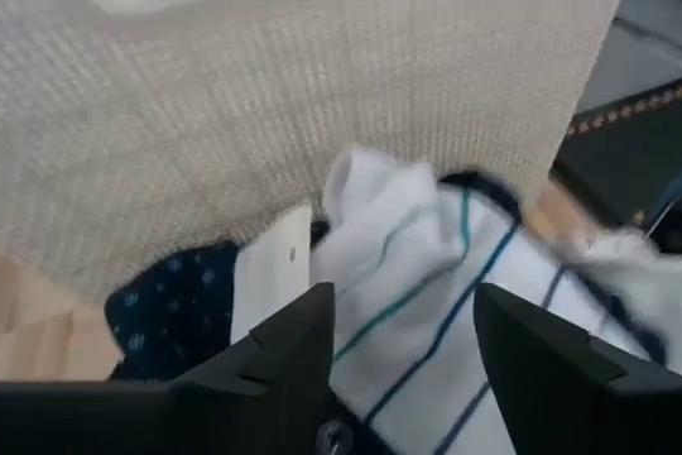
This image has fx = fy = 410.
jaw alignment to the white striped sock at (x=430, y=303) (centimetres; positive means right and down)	0.7, 0.5
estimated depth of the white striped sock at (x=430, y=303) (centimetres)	11.9
